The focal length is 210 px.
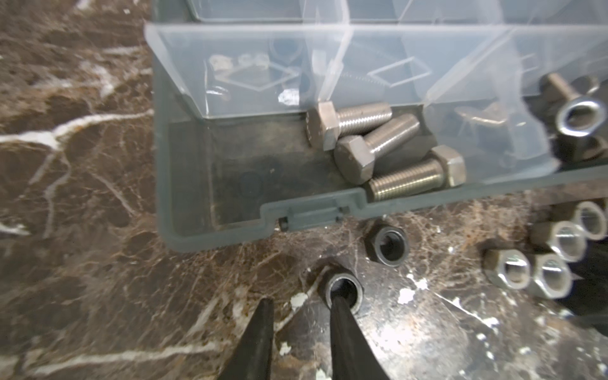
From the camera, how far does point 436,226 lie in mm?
137

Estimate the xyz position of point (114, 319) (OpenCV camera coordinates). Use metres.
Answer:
(-0.093, 0.060, 0.105)

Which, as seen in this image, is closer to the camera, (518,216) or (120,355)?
(120,355)

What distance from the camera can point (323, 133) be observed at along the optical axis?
11.2cm

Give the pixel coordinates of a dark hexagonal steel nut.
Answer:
[344, 291]

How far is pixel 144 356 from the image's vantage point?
0.341 feet

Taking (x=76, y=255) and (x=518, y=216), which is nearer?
(x=76, y=255)

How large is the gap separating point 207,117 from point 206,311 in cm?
9.8

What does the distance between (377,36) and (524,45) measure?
8.0 centimetres

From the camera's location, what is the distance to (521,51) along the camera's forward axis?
108 millimetres

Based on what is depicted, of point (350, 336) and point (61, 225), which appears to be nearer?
point (350, 336)

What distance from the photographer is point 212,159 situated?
12.2cm

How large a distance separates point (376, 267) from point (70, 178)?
175 mm

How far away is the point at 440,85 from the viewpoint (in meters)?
0.124

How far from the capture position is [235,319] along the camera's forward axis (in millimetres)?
112

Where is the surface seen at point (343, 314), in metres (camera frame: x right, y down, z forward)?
(0.016, 0.044, 0.081)

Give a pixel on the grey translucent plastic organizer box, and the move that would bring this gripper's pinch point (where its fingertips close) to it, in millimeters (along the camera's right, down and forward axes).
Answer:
(161, 148), offset (-50, -65, -17)

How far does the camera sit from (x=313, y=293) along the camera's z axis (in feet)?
0.392

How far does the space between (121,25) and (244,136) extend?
0.103 meters
